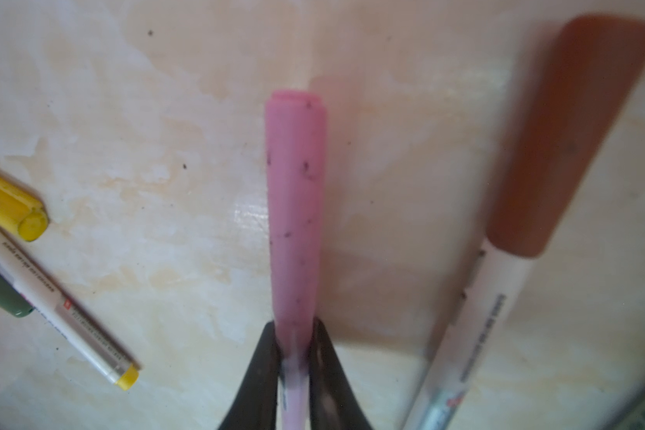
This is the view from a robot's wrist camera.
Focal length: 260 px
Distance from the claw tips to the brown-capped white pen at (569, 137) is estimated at 9.1 cm.
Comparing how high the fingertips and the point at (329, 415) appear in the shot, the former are higher.
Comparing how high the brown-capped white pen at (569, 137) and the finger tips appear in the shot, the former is higher.
